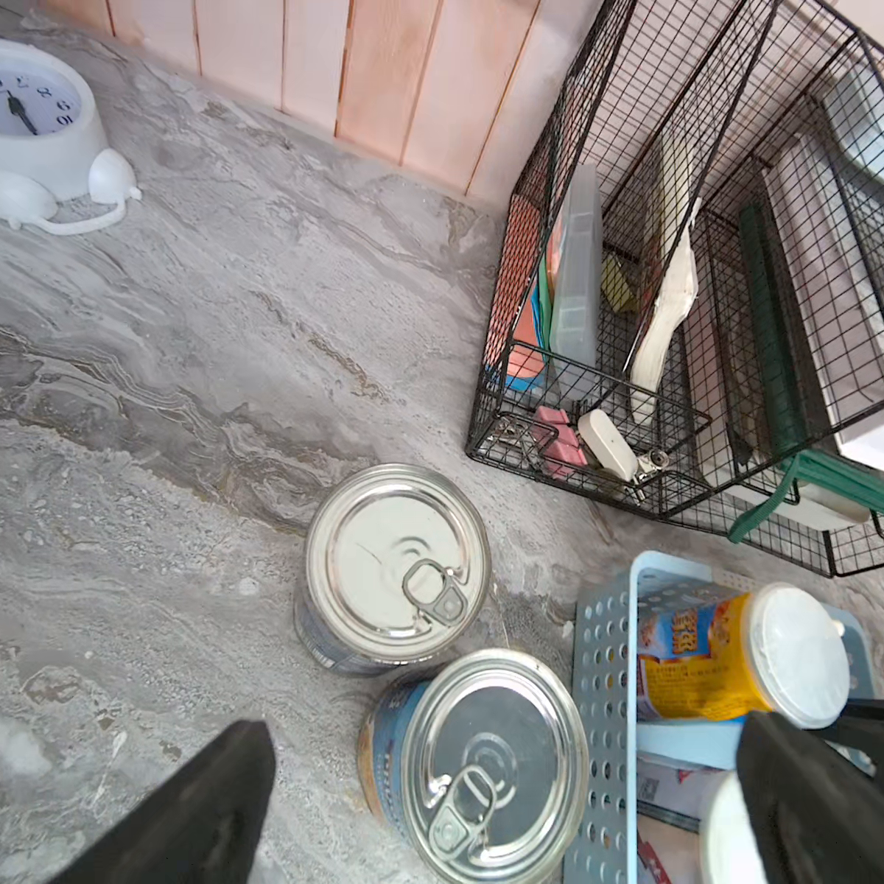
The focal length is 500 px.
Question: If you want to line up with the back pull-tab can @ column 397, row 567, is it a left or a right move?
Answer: left

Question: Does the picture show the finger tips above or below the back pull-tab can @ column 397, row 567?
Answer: below

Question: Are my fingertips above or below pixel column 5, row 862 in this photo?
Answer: above

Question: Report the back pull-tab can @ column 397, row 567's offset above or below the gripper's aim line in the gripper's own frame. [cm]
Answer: down: 5.8 centimetres

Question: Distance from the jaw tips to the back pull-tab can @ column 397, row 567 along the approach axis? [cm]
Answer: 11.7 centimetres

